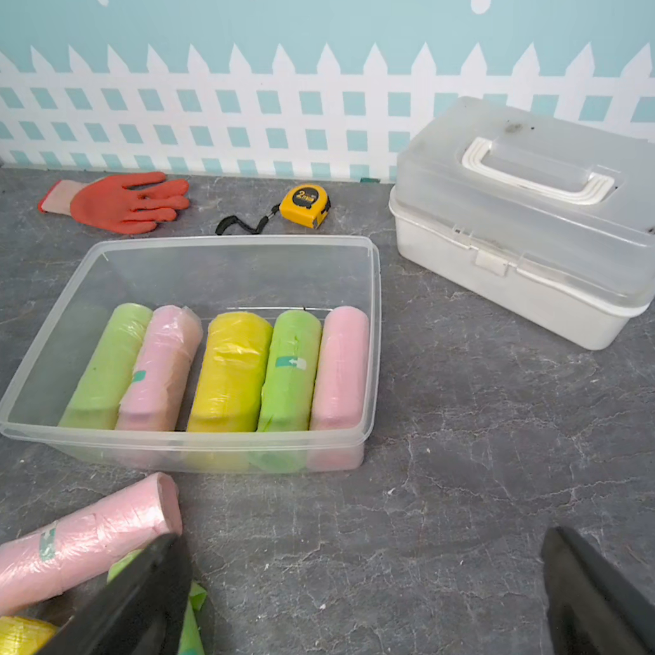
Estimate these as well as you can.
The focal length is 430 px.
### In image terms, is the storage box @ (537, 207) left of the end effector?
Nope.

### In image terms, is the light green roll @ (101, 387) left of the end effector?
Yep.

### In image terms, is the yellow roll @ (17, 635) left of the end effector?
Yep.

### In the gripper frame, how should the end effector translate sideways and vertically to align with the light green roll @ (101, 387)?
Left: 240 mm, down: 134 mm.

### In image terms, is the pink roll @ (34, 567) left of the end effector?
Yep.

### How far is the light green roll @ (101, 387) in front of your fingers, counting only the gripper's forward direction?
260 mm.

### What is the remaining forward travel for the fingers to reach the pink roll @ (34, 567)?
139 mm.

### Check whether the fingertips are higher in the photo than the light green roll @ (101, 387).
Nope.

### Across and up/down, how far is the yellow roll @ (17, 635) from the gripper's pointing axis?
Left: 233 mm, down: 215 mm.

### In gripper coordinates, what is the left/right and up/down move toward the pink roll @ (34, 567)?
Left: 240 mm, down: 198 mm.

